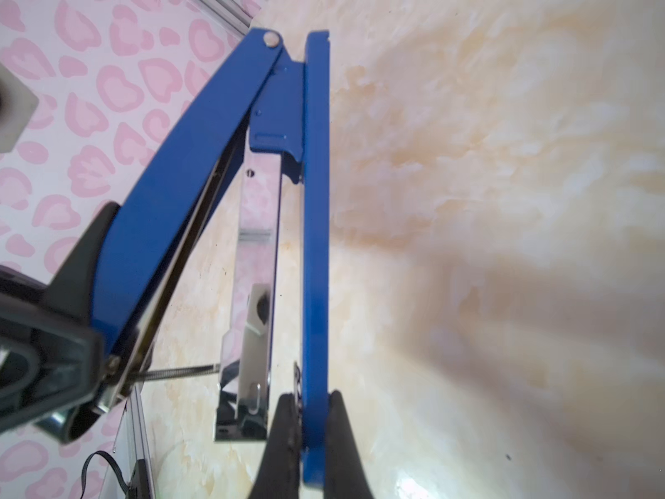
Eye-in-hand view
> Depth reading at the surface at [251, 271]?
Close to 9.1 cm.
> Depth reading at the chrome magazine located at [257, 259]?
Close to 9.2 cm.
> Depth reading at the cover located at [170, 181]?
Close to 8.7 cm.
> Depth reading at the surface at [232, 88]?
Close to 9.8 cm.
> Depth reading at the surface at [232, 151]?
Close to 10.0 cm.
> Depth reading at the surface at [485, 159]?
Close to 14.0 cm.
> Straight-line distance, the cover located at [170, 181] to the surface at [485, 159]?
About 13.7 cm apart.
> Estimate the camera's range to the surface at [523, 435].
Maybe 10.6 cm.
